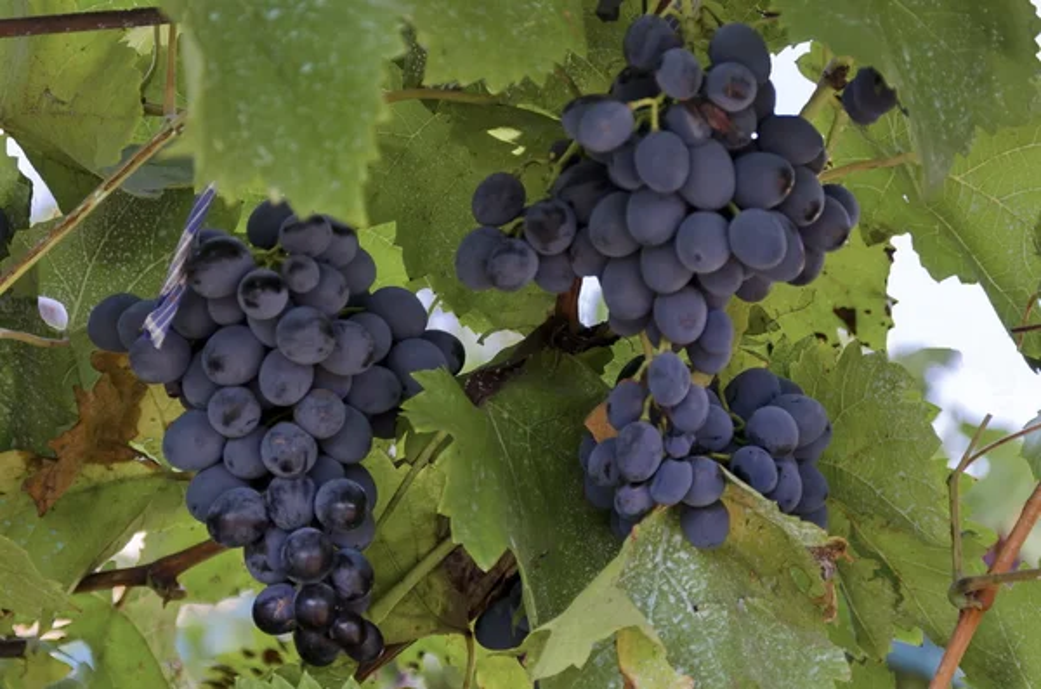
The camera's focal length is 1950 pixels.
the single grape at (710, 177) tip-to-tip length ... 0.9 in
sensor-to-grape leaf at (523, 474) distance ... 29.9 in
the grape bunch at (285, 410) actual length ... 6.7 in
